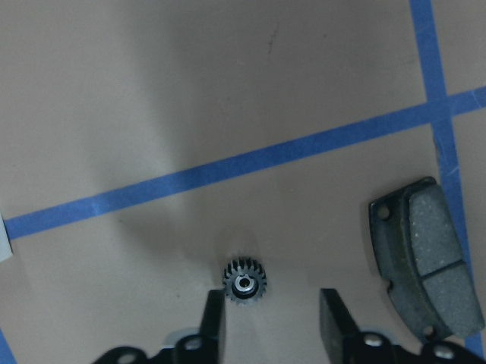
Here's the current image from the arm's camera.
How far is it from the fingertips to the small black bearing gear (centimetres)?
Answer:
Around 2.1 cm to the small black bearing gear.
